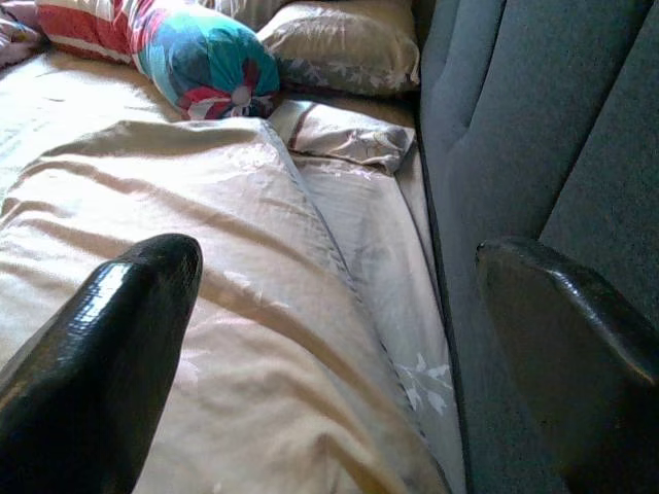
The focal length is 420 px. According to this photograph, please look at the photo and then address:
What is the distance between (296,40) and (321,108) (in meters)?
0.19

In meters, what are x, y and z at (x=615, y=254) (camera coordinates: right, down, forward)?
(0.135, 0.007, 0.192)

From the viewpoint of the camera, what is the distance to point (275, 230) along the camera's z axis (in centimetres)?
41.0

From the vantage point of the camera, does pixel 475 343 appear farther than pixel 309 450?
Yes

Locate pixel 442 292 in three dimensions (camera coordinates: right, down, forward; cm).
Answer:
(14.4, 6.6, 52.1)

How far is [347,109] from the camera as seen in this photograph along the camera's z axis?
0.92 metres

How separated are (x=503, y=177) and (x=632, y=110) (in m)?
0.16

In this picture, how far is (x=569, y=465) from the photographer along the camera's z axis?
7.2cm

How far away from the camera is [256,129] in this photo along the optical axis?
0.58 metres

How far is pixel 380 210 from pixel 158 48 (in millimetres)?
548

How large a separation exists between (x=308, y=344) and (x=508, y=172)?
8.49 inches

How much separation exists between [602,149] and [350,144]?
0.57 meters

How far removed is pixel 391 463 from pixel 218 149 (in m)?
0.45

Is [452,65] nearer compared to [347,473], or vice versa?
[347,473]

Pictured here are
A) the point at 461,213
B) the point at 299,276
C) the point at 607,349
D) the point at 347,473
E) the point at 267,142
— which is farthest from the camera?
the point at 267,142

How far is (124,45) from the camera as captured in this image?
1.01 meters

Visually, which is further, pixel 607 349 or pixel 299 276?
pixel 299 276

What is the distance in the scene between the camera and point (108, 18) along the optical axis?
3.272 ft

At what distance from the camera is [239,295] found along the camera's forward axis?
33.2cm

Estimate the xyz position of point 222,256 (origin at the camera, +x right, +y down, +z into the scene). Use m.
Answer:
(-0.096, 0.015, 0.376)

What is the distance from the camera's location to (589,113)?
0.775ft

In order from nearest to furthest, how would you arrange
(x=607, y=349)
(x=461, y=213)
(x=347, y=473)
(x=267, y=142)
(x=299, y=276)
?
(x=607, y=349)
(x=347, y=473)
(x=299, y=276)
(x=461, y=213)
(x=267, y=142)

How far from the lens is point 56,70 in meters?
1.06
